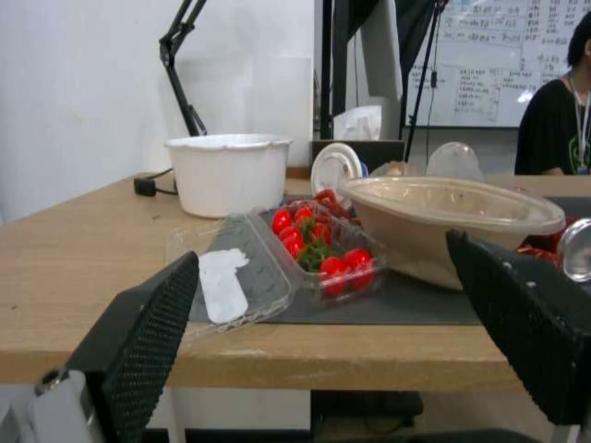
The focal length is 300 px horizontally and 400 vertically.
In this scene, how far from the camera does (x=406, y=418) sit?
1.10 metres

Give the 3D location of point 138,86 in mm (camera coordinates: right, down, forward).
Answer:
(-420, -280, 788)

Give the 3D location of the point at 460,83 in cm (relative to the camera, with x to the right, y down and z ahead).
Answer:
(133.2, -87.5, 242.6)

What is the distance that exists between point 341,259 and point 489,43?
282.2 cm

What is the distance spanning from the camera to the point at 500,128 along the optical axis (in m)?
2.53

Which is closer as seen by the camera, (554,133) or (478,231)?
(478,231)

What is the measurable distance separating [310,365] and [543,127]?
206.7cm

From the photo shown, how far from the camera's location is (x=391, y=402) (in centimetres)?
108.5

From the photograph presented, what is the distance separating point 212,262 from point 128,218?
250mm

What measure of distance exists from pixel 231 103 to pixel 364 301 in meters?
0.65

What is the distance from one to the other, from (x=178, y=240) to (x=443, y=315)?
0.29m

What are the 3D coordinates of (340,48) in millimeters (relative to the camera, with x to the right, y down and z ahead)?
(130, -395, 883)

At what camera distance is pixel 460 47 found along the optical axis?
2.37m

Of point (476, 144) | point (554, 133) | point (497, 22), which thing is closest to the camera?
point (554, 133)

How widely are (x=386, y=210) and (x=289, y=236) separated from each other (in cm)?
10.4

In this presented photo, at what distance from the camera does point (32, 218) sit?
1.567 ft

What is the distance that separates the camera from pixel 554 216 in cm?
23.3

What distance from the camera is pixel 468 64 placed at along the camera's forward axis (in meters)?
2.40

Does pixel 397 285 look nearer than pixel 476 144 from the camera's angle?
Yes

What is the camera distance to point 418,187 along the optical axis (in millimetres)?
361

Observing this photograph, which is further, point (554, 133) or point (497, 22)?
point (497, 22)

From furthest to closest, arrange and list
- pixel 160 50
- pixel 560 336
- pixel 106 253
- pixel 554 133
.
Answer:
pixel 554 133, pixel 160 50, pixel 106 253, pixel 560 336

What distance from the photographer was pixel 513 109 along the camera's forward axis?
2484 millimetres
